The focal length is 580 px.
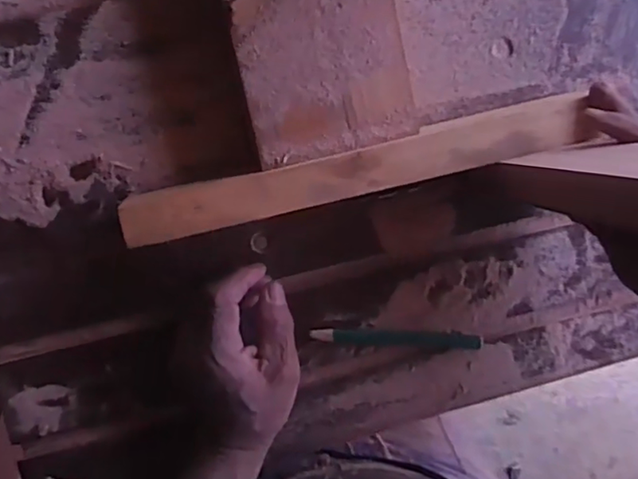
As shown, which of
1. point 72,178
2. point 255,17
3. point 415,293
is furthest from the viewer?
point 415,293

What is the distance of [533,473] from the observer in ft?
4.931

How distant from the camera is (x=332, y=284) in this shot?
1.601 feet

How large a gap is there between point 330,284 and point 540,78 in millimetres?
243

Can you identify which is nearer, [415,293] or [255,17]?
[255,17]

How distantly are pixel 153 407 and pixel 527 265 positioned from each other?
12.98 inches

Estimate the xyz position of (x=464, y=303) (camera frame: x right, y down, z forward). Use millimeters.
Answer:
(119, 51, 509)

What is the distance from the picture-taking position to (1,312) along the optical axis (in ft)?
1.419

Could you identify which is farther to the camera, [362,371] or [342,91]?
[362,371]

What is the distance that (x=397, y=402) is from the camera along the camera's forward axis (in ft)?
1.692

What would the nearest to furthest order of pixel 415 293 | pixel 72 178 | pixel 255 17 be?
pixel 255 17 < pixel 72 178 < pixel 415 293

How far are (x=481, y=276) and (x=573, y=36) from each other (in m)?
0.213

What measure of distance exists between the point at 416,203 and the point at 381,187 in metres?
0.076

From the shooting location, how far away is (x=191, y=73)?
417mm

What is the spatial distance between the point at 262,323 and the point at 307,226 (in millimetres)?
90

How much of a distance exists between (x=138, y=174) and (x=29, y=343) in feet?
0.518

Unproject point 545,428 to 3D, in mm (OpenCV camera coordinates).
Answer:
(528, 439, 1501)

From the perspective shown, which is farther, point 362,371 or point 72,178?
point 362,371

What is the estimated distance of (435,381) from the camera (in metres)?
0.519

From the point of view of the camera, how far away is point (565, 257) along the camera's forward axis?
523 mm

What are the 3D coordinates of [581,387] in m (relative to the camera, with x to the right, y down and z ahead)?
(0.613, 0.341, 1.493)

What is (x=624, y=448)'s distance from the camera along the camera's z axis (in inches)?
59.98

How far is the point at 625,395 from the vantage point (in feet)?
4.971
